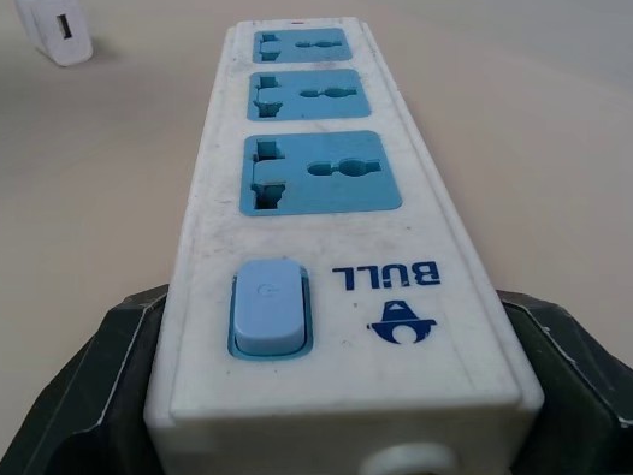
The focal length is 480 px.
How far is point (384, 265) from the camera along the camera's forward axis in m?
0.079

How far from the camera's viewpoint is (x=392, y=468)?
0.211 feet

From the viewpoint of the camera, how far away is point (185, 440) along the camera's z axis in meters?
0.060

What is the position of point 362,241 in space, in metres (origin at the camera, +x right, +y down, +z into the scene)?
(0.008, 0.001, 0.084)

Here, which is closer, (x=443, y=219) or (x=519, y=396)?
(x=519, y=396)

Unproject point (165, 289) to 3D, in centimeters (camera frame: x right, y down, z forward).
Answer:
(-2.8, 0.9, 8.5)

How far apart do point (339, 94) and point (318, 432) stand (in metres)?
0.102

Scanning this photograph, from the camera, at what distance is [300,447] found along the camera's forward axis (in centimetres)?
6.4

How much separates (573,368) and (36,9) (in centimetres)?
26.9

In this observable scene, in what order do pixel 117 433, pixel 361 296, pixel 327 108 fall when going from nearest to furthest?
pixel 117 433 → pixel 361 296 → pixel 327 108

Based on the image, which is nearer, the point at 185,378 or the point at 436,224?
the point at 185,378

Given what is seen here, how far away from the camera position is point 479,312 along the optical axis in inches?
2.84

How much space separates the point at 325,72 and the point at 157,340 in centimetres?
10.3

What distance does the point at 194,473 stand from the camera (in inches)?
2.52

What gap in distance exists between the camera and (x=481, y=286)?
0.251 ft

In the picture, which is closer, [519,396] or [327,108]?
[519,396]

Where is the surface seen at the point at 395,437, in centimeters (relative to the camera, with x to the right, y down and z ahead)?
(1.1, 2.7, 6.4)

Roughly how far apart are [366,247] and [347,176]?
0.077 ft

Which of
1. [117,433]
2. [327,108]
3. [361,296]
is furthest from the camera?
[327,108]

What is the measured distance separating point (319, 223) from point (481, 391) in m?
0.040

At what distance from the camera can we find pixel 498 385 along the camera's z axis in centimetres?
6.4

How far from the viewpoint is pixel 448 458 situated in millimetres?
65
